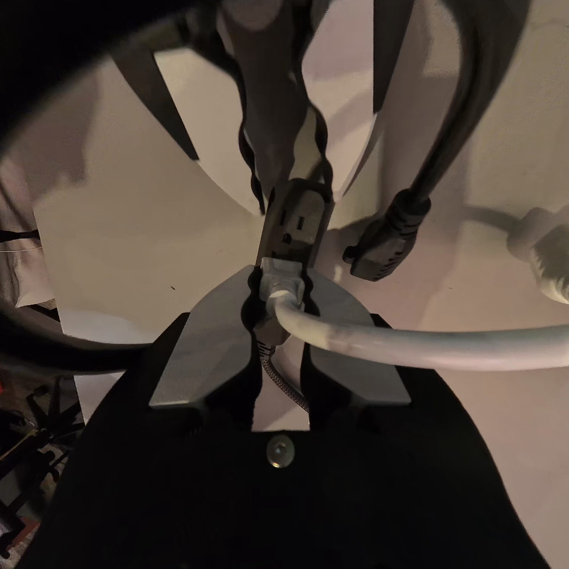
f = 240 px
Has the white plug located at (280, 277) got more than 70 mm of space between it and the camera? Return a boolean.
true
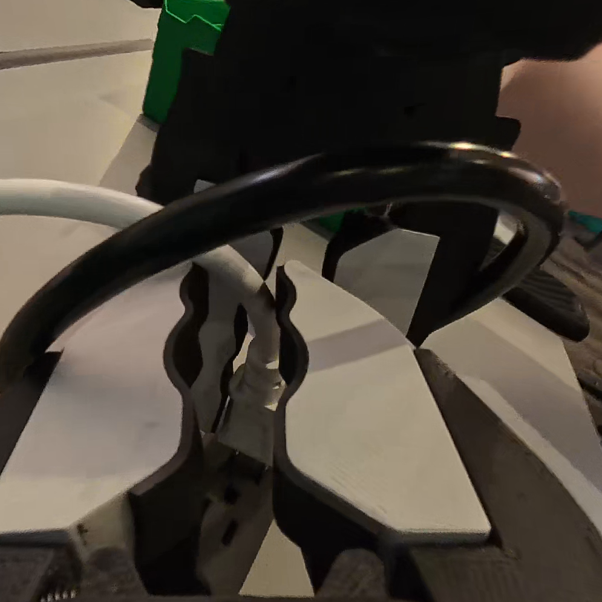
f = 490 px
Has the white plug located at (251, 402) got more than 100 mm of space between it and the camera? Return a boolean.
true
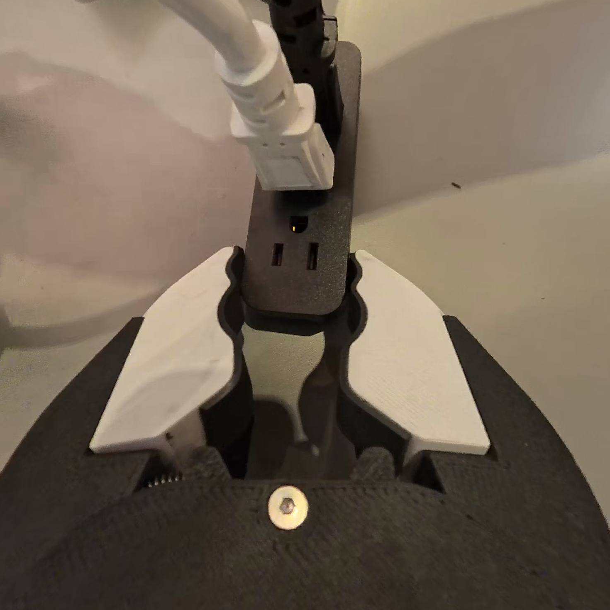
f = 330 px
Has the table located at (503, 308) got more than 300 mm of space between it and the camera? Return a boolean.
false
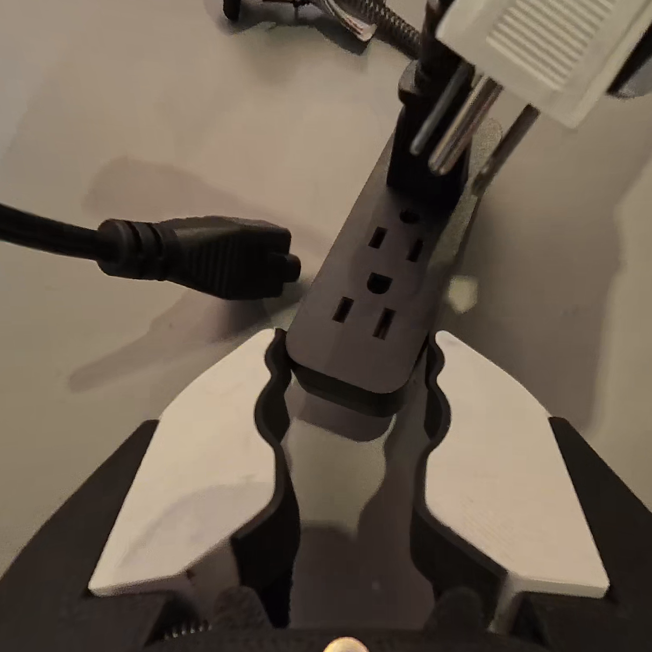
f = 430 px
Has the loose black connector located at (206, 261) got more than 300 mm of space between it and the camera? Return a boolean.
false
